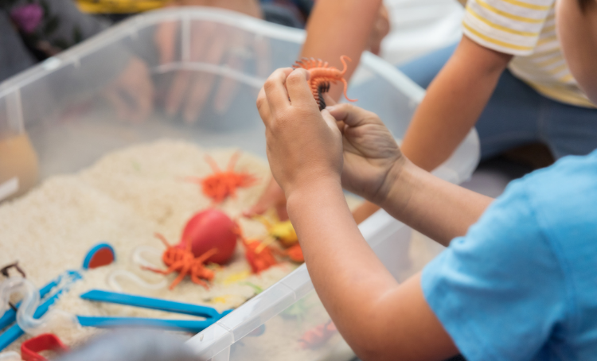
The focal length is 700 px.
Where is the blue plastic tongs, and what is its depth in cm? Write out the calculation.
Location: (152, 305)
Endpoints: (77, 316), (225, 315)
Size in pixels = √((225 − 77)² + (316 − 315)²) = 148 px
Real size ≈ 13.5 cm
Distance = focal length × real size / size in pixels = 700 × 13.5 / 148 = 63.9 cm
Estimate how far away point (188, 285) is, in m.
0.71
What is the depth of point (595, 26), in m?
0.55
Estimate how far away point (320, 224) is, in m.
0.51
